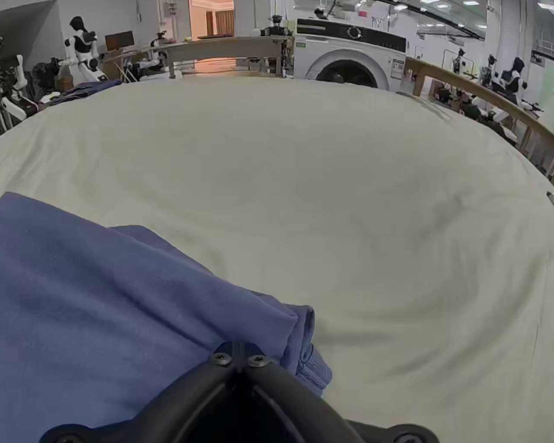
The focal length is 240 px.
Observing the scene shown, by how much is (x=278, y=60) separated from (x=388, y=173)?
1406 millimetres

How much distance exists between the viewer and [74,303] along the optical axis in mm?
139

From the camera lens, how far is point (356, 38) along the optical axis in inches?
38.80

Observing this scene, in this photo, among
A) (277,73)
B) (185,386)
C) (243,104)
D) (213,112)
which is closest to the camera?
(185,386)

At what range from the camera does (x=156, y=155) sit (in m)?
0.267

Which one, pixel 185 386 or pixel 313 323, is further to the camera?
pixel 313 323

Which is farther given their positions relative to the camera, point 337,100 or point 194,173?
point 337,100

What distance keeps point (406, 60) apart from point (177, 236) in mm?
1436

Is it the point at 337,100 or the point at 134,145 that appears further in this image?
the point at 337,100

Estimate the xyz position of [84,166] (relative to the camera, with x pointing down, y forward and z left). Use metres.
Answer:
(-0.079, 0.251, 0.251)

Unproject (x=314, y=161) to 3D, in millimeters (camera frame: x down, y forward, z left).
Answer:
(-67, 271, -43)

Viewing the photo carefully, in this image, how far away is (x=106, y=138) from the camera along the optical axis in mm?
321

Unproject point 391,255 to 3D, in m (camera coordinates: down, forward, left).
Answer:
(0.024, 0.172, -0.087)

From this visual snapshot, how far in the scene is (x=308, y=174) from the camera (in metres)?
0.247

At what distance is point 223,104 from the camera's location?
0.454 m

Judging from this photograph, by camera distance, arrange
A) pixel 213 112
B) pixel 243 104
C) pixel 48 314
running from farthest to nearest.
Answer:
pixel 243 104 → pixel 213 112 → pixel 48 314

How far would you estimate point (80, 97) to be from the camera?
0.681 m

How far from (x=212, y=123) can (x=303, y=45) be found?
1.050m

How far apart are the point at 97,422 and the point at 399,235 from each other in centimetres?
27.3

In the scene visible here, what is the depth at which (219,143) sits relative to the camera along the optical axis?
29.7 cm

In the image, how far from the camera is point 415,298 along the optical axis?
0.144 m

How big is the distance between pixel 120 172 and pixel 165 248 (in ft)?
0.487

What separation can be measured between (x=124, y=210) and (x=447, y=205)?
32.8 cm
